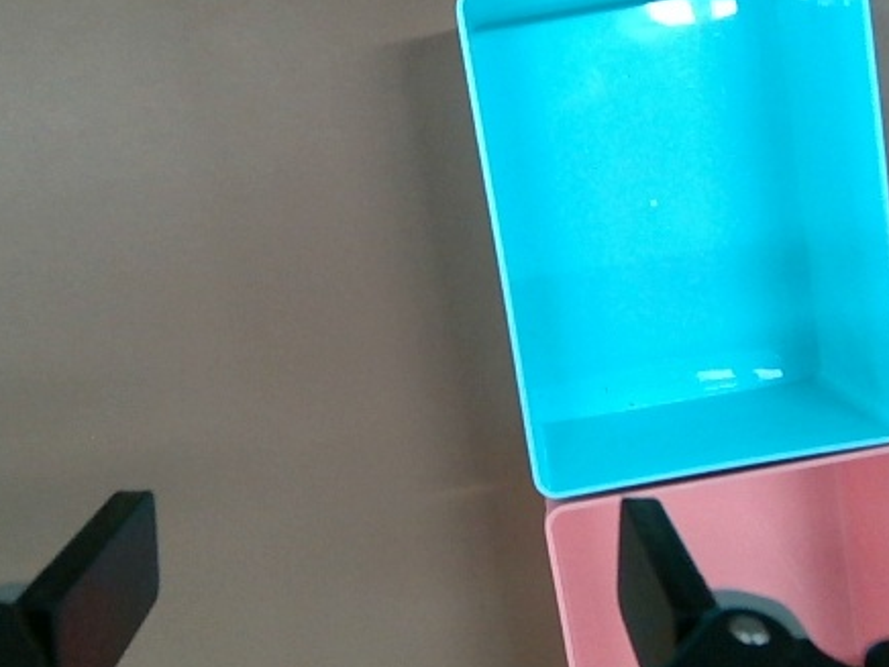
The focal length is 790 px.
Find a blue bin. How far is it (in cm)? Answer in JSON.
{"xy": [675, 100], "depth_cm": 56.4}
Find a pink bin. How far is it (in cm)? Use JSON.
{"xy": [824, 535], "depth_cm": 59.5}
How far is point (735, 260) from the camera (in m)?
0.58
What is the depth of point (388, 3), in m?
0.56
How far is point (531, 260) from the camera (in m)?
0.58
